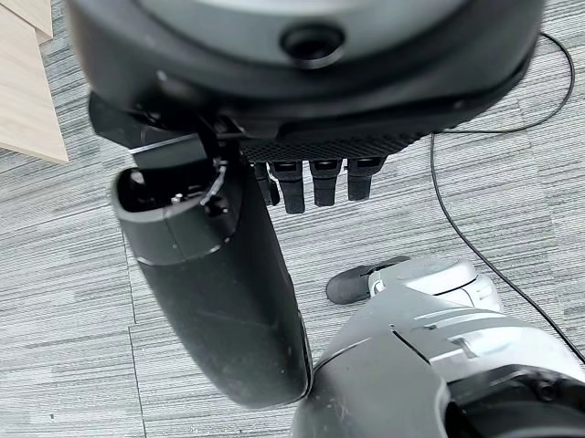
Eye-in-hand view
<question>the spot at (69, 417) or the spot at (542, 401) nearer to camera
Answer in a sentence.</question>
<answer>It's the spot at (542, 401).</answer>
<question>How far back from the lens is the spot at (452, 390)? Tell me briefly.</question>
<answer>Depth: 9.5 cm.</answer>
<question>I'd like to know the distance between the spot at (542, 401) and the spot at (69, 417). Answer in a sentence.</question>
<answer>I'd say 109.0 cm.</answer>
